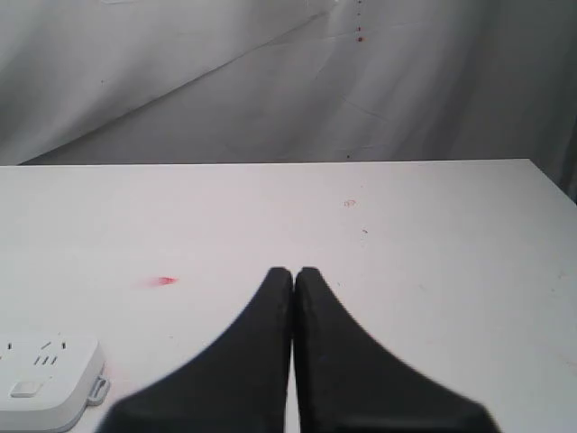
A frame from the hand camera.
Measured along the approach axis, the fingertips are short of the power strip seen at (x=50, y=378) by 147 mm.
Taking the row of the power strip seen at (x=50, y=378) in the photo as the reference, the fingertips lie above it.
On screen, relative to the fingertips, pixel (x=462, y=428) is lower.
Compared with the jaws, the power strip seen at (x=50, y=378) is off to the left.
